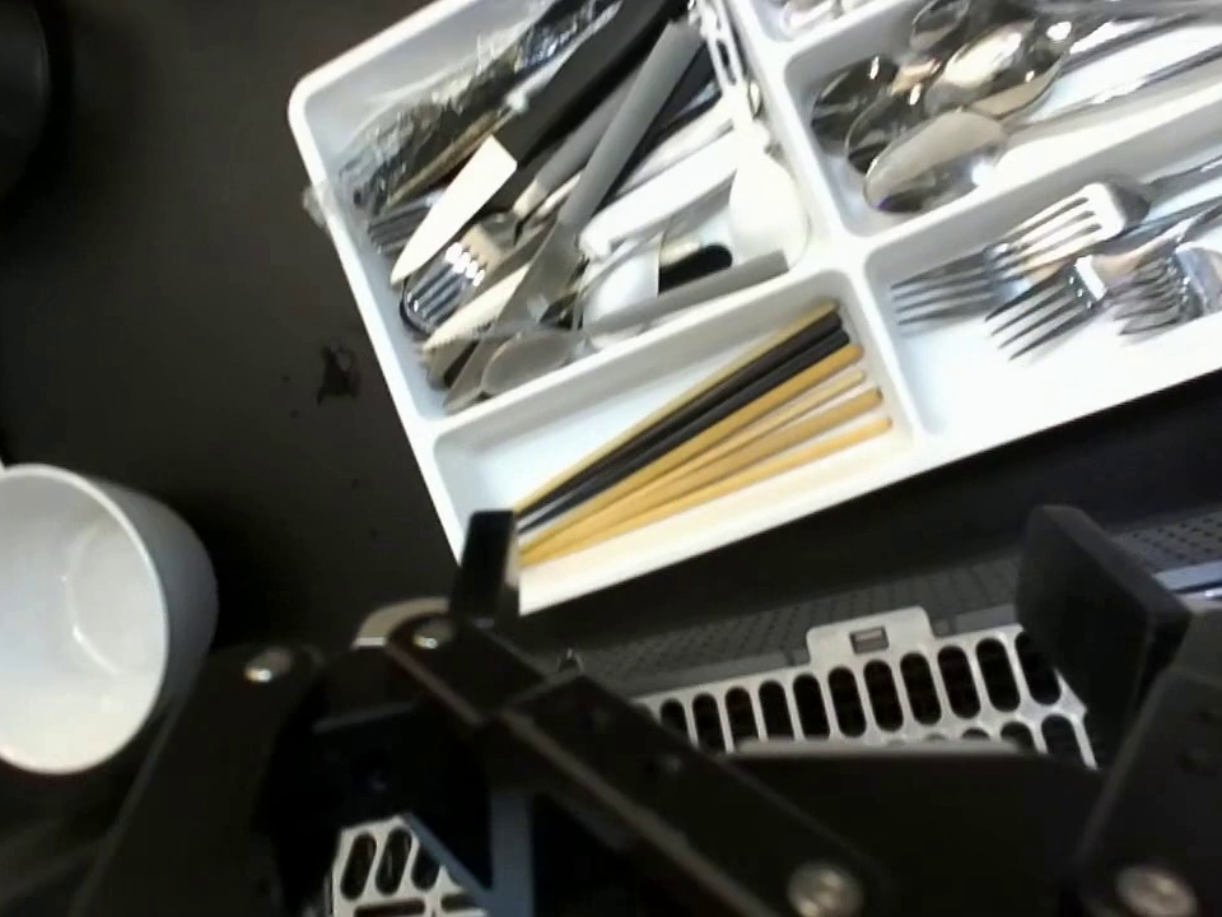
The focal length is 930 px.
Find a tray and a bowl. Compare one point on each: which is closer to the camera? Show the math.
Tray: pixel (495, 473), depth ≈ 48.7 cm
Bowl: pixel (50, 619), depth ≈ 55.1 cm
Depths: 48.7 < 55.1
Answer: tray
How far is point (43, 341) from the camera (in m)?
0.574
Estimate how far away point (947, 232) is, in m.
0.397
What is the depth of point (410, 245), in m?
0.466
